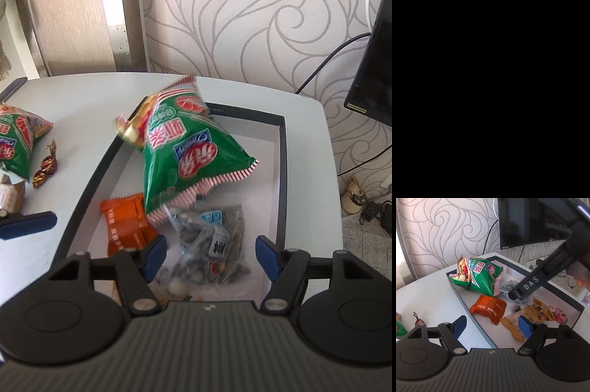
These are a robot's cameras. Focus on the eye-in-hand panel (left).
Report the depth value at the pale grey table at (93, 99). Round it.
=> It's roughly 33cm from the lens.
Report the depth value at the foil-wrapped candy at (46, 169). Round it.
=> It's roughly 24cm from the lens.
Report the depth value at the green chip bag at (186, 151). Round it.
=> It's roughly 18cm from the lens.
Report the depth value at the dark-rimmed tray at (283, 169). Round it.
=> It's roughly 20cm from the lens.
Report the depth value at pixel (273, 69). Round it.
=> It's roughly 40cm from the lens.
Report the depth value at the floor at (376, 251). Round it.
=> It's roughly 52cm from the lens.
